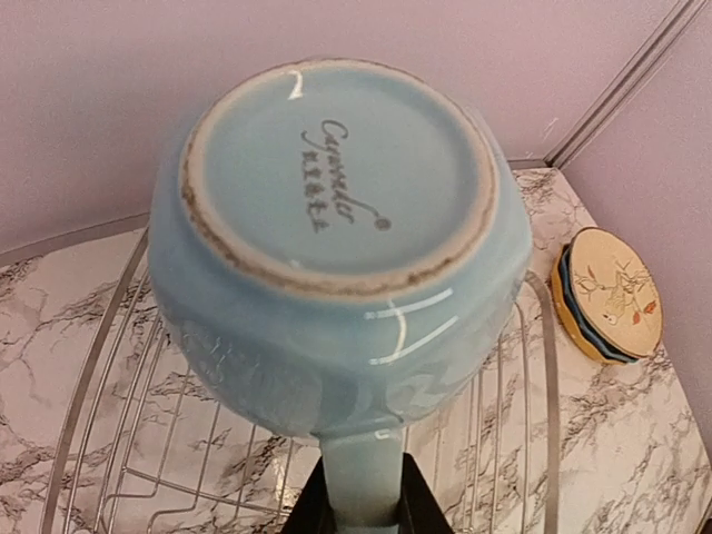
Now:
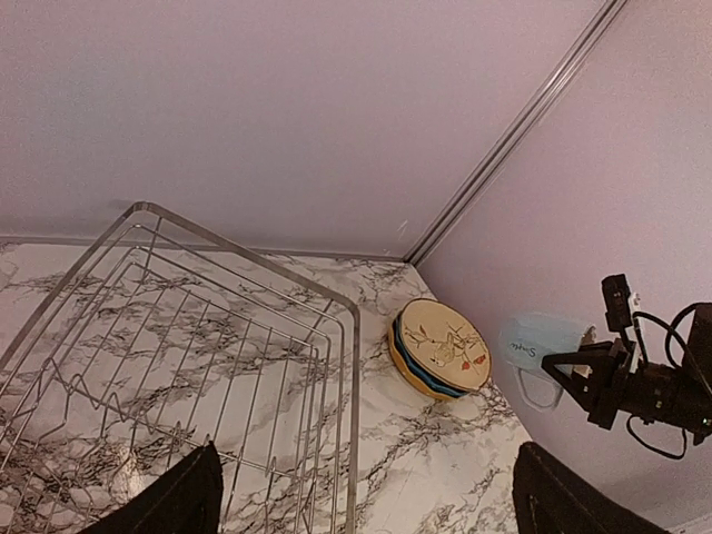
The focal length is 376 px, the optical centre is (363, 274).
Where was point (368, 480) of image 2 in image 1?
[536, 493]
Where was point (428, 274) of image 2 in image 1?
[578, 181]
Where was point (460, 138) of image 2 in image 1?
[626, 14]
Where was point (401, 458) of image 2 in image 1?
[569, 456]
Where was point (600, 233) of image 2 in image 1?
out of view
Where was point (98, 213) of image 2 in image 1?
[137, 183]
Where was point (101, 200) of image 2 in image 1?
[136, 167]
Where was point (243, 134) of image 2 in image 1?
[337, 22]
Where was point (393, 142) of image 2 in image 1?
[552, 20]
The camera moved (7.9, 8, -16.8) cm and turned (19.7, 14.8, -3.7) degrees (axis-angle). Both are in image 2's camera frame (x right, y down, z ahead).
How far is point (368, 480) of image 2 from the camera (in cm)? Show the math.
Same point in image 1: (536, 493)
Lens distortion: too large to triangulate
Depth by eye ≈ 42.0 cm
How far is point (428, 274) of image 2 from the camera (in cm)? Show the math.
Same point in image 1: (578, 181)
Lens distortion: too large to triangulate
Depth by eye ≈ 92.1 cm
